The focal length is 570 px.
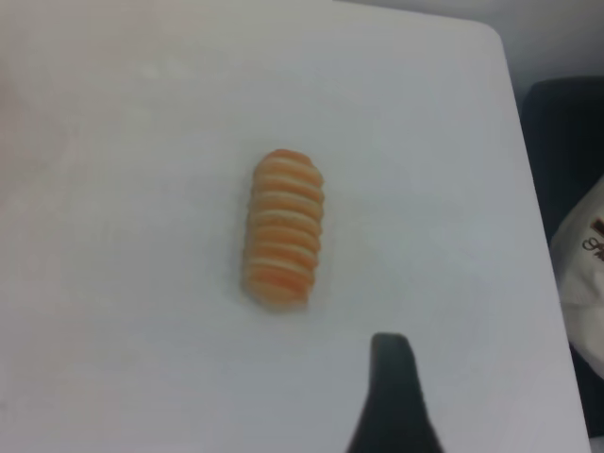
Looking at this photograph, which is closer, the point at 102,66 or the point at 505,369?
the point at 505,369

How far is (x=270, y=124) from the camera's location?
56.2cm

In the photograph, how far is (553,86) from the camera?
71.7 centimetres

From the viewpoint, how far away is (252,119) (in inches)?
22.09

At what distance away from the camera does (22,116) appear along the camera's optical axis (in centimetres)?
52.2

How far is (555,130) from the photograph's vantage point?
0.71 meters

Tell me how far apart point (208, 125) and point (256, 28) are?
146 millimetres

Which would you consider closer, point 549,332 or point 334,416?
point 334,416

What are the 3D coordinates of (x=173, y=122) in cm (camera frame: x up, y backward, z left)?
(10.3, -54.5, 11.7)

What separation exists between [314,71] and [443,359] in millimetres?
323

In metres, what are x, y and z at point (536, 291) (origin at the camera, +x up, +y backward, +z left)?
(-0.053, -0.511, -0.211)

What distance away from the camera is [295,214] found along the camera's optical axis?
0.46m

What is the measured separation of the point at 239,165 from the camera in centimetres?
53.1

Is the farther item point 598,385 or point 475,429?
point 598,385

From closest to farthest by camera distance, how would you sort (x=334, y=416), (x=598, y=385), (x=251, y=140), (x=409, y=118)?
(x=334, y=416)
(x=251, y=140)
(x=409, y=118)
(x=598, y=385)

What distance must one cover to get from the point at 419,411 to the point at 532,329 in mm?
440

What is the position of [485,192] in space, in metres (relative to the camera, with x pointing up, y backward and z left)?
(0.037, -0.558, -0.182)

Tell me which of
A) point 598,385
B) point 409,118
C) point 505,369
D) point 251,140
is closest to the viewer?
point 505,369

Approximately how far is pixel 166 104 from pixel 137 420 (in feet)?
0.97

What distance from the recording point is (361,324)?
0.47 metres

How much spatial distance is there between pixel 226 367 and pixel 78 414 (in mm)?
106

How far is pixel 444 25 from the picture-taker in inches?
26.64

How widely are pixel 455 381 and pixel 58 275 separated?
322mm
